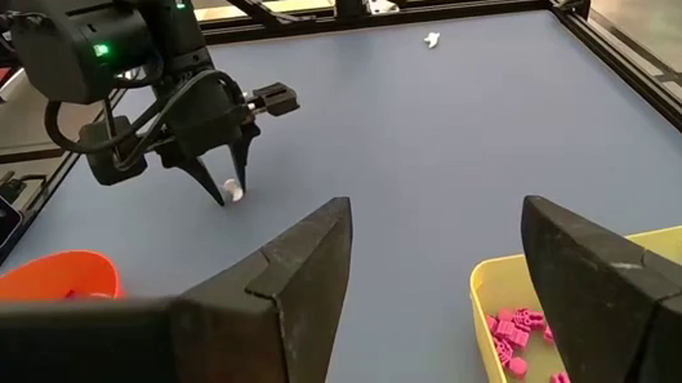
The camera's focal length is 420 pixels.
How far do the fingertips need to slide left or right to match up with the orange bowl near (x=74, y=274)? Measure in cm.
Left: 27.8 cm
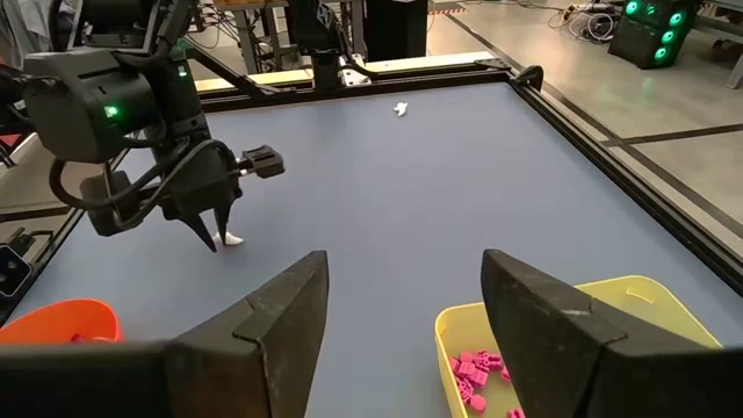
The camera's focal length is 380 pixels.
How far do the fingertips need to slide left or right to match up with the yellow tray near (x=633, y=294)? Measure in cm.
Right: 20.6 cm
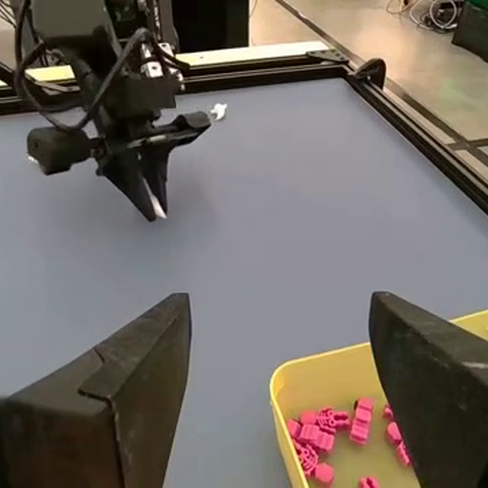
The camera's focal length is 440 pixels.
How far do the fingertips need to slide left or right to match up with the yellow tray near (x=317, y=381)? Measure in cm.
Right: 4.1 cm
